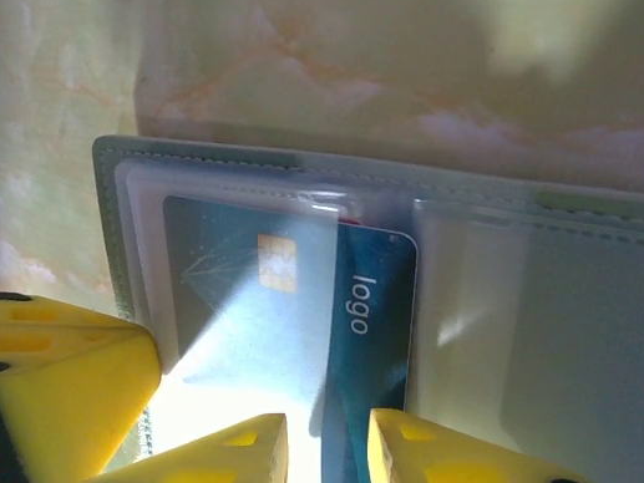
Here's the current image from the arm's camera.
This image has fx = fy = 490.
In image coordinates, the gripper lies on the following side of the holder located at (592,319): left.
Since the holder located at (592,319) won't move, the red card located at (349,218) must go to the right in the image to meet it.
If the holder located at (592,319) were picked up and set down at the blue-teal credit card located at (375,305), it would have traveled across the image to the left.
The blue-teal credit card located at (375,305) is the target; the vertical direction the red card located at (349,218) needs to travel in the image is down.
In this shot, the vertical image direction of the red card located at (349,218) with respect to the holder located at (592,319) is up.
